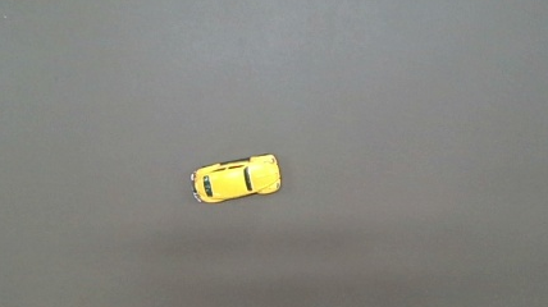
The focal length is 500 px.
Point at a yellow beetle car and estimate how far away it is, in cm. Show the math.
Location: (236, 178)
Endpoints: (193, 186), (280, 171)
Size in the image = √((280 - 193)² + (186 - 171)²) = 88 px
Real size ≈ 10.8 cm
Depth = focal length · real size / size in the image = 500 · 10.8 / 88 = 61.4 cm
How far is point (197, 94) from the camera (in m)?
0.619
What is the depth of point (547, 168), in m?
0.615
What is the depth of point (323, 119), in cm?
61.8
